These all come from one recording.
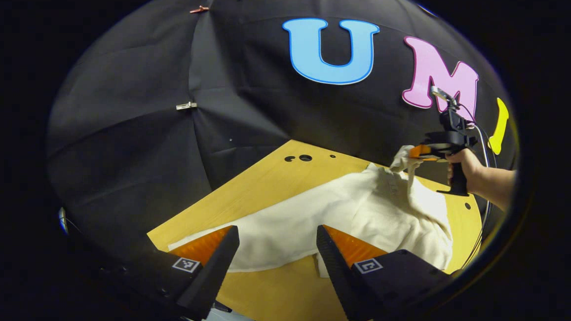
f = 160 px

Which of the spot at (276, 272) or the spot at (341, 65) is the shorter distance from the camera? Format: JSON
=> {"value": "spot at (276, 272)"}
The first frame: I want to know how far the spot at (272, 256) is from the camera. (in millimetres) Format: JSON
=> {"value_mm": 267}
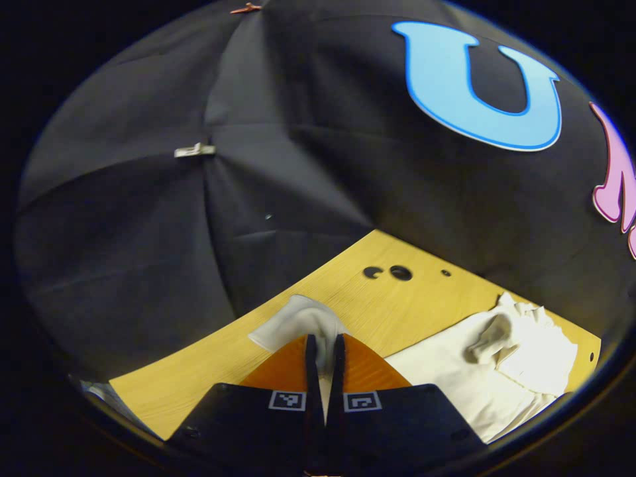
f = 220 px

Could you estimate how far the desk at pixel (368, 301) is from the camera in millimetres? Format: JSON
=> {"value_mm": 356}
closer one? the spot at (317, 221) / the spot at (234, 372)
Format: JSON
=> {"value": "spot at (234, 372)"}
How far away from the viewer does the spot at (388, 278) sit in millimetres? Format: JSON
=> {"value_mm": 413}
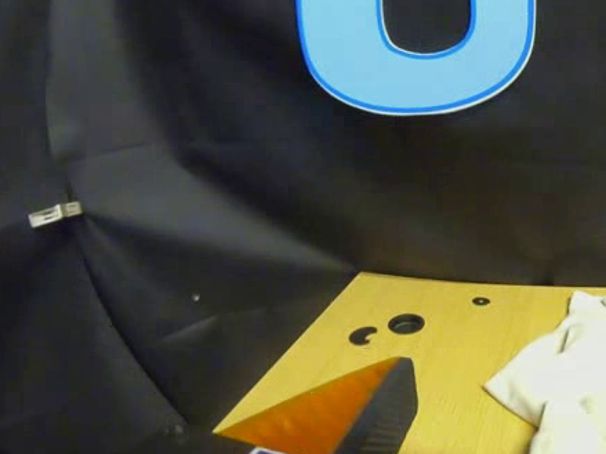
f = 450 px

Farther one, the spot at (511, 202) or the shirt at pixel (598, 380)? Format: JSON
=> {"value": "spot at (511, 202)"}
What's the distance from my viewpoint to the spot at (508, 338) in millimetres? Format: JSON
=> {"value_mm": 528}
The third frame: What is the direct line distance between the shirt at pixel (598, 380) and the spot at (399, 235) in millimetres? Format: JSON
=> {"value_mm": 371}
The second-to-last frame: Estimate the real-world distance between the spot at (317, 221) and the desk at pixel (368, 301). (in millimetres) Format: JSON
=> {"value_mm": 327}
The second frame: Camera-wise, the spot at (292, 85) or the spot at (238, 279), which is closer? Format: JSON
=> {"value": "spot at (292, 85)"}
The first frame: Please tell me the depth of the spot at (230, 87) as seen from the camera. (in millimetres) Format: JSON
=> {"value_mm": 669}
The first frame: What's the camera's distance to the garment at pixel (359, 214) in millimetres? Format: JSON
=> {"value_mm": 371}
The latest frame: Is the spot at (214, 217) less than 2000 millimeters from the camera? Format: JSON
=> {"value": true}
